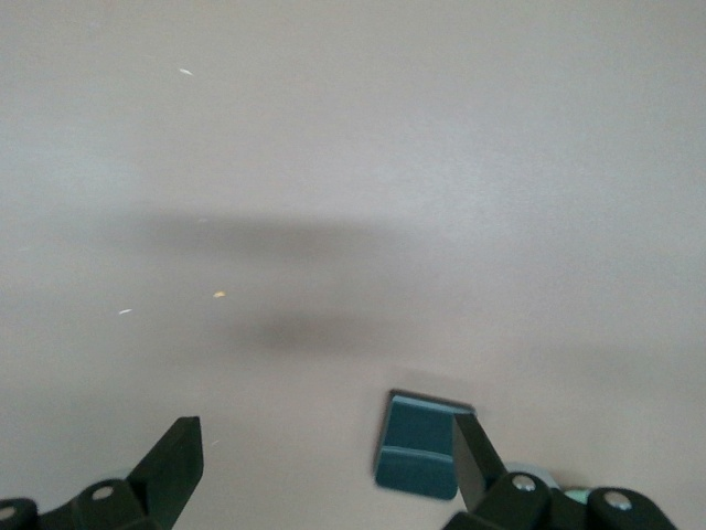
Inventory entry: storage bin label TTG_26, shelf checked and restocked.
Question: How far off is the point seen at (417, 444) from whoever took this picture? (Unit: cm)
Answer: 35.7 cm

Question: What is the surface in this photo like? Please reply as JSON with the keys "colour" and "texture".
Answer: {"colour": "light grey", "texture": "smooth"}

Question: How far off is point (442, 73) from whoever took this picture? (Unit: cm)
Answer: 32.7 cm

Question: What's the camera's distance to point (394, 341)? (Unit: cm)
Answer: 35.5 cm

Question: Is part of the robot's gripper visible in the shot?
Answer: Yes, it is

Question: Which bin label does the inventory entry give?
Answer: TTG_26

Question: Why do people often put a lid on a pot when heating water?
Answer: A lid traps heat and steam, so the water boils sooner.

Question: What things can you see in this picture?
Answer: Two black gripper fingers, a dark teal object, a few tiny specks

